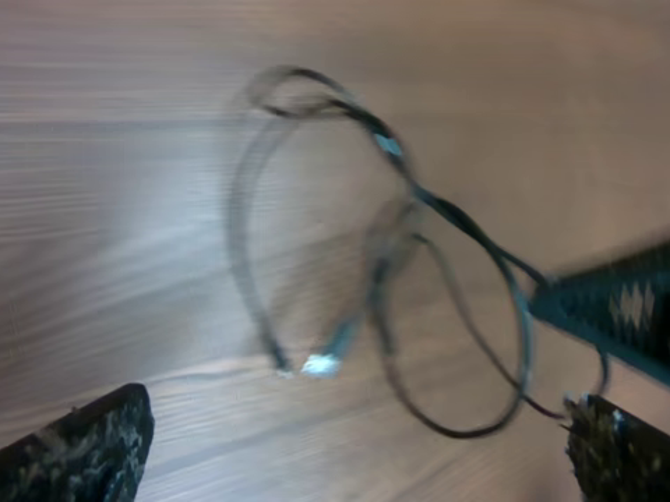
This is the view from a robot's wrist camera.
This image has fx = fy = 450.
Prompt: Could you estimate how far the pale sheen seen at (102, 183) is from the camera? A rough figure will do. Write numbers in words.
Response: Three hundred seventy-five millimetres

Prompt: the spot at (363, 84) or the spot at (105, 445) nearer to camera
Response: The spot at (105, 445)

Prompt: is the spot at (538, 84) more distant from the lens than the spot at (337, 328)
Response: Yes

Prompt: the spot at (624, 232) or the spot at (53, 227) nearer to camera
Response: The spot at (53, 227)

